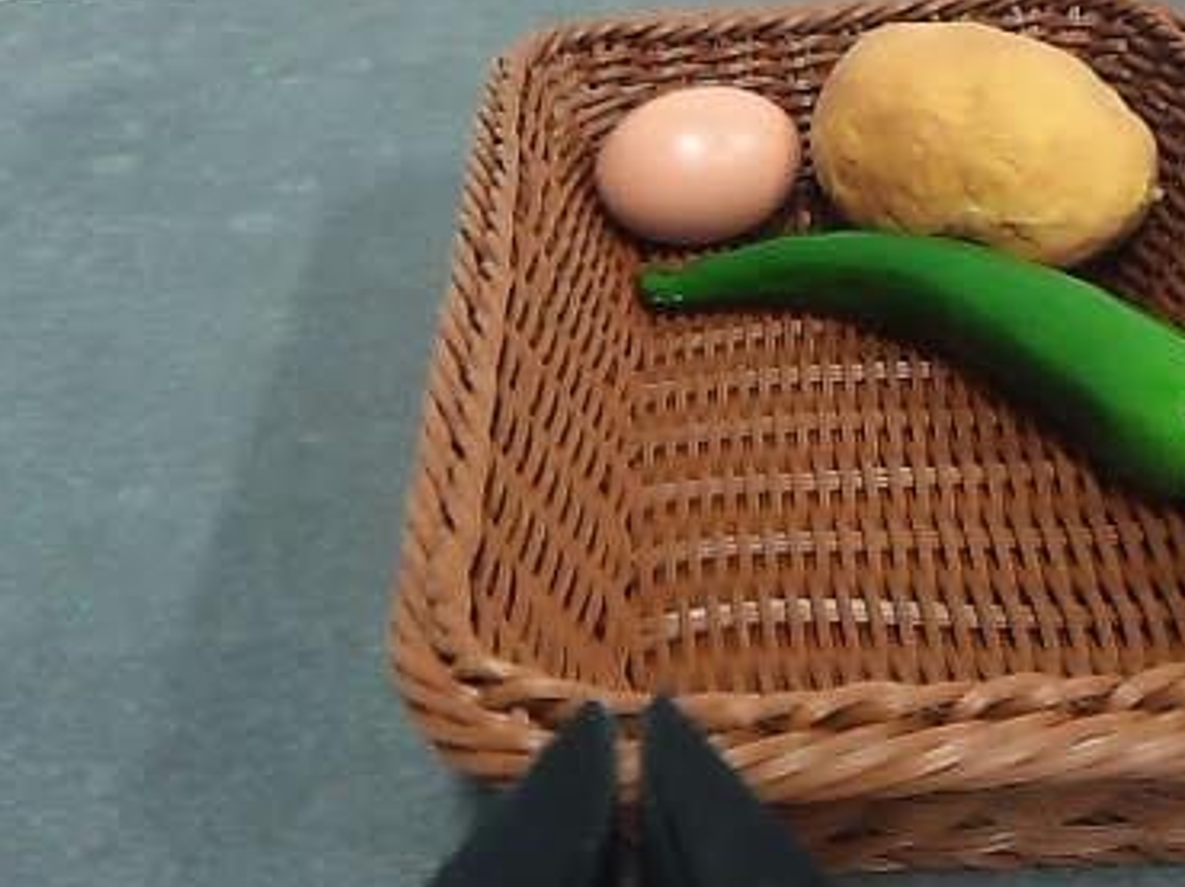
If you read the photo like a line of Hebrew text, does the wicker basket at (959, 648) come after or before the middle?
before
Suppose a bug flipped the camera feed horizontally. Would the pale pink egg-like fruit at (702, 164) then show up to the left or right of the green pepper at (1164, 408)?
right
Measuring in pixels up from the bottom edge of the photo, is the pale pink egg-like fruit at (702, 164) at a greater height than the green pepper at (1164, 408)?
yes
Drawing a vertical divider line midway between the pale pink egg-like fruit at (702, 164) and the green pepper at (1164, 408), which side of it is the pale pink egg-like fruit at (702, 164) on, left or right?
left
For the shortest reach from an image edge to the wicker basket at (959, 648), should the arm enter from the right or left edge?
right
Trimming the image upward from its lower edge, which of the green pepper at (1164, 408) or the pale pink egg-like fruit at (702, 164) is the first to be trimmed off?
the green pepper
